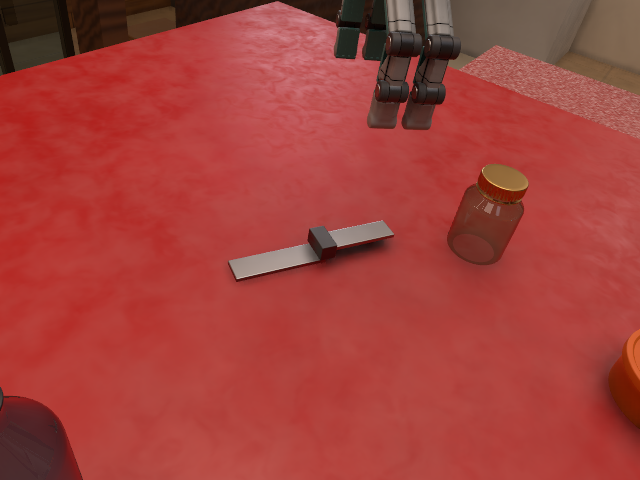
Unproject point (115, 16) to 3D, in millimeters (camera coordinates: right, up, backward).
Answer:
(-661, 723, -1664)

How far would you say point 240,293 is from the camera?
1.649 ft

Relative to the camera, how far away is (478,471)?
0.400 meters

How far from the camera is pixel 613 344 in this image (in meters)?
0.521

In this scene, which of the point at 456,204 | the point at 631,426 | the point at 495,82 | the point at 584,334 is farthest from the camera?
the point at 495,82

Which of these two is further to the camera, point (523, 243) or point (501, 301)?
point (523, 243)

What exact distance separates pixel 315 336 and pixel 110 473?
19.8 cm

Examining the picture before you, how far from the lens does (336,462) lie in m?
0.389

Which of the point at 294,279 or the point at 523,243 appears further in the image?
the point at 523,243

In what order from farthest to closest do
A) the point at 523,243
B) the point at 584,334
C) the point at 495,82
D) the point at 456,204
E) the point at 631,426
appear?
the point at 495,82 > the point at 456,204 > the point at 523,243 > the point at 584,334 > the point at 631,426

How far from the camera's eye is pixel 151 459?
372 mm

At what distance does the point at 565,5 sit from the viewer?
9.277 feet

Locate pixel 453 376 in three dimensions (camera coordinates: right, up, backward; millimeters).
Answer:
(120, -123, -464)

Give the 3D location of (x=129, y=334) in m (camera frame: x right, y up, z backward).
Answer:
(-0.166, -0.082, -0.449)

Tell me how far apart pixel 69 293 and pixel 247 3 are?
1.454 metres

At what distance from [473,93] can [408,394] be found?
678 mm

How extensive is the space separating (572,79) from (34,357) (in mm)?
1308

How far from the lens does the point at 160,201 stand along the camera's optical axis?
1.937 ft

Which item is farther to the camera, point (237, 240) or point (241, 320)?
point (237, 240)

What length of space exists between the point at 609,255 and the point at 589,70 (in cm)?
329.5

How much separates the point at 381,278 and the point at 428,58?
254 millimetres

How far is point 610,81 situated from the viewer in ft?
10.772

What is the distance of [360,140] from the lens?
2.493 ft
